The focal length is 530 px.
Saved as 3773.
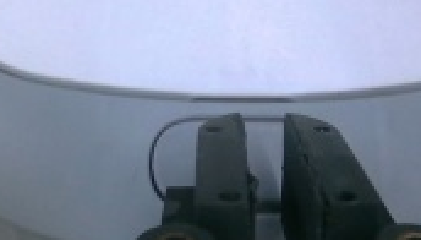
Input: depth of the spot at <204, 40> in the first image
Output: 11.5 cm
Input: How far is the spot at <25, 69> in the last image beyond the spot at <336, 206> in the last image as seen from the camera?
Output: 3.6 cm
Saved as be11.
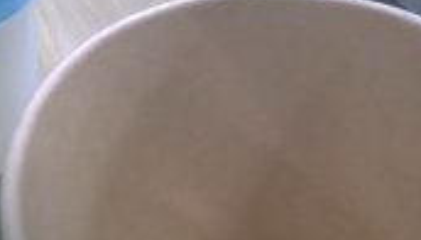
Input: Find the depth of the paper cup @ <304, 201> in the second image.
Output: 14.2 cm
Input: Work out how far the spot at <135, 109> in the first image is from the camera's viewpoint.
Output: 10.3 cm
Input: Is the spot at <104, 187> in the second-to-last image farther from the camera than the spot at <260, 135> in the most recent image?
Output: No
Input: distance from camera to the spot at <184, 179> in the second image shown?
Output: 12.7 cm
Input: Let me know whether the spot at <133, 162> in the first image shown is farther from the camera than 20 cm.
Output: No
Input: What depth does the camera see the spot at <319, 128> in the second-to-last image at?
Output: 9.4 cm
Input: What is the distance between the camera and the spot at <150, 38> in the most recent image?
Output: 9.2 cm
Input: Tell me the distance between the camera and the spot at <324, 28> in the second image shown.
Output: 10.0 cm
